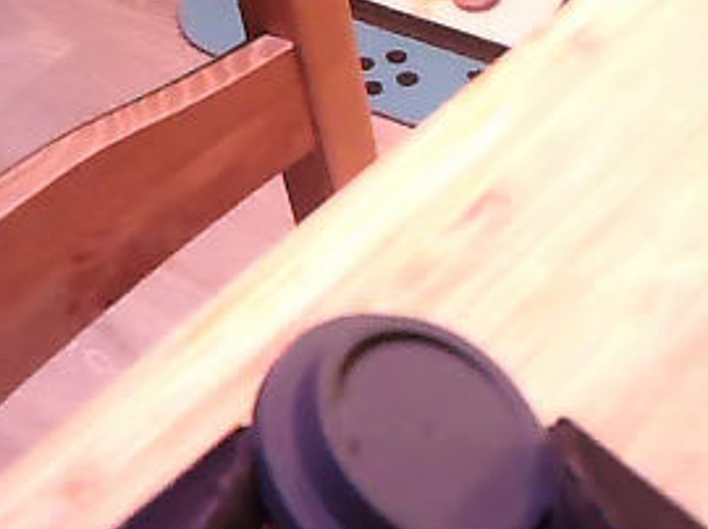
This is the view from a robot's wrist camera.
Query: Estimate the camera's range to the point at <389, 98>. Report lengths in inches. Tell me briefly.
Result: Around 49.9 inches.
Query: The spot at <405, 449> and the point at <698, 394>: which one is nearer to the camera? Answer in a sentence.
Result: The spot at <405, 449> is the nearer one.
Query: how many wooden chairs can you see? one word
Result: One
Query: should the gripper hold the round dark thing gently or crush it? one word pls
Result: Gently
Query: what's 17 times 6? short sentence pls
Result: 17 times 6 is 102.
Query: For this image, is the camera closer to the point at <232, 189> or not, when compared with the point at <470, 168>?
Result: no
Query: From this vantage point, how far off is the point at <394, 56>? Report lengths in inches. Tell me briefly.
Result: Roughly 51.6 inches from the viewpoint.
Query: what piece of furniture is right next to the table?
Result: a wooden chair
